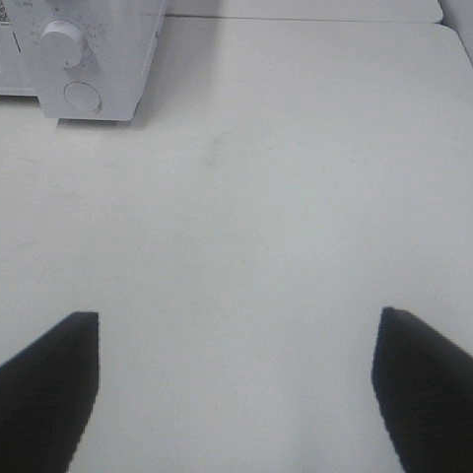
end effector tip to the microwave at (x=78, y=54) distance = 39.2 centimeters
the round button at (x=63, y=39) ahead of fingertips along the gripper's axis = 35.7 centimeters
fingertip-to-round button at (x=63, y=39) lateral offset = left by 14.3 centimeters
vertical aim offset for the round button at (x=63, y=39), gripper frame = up by 6.3 centimeters
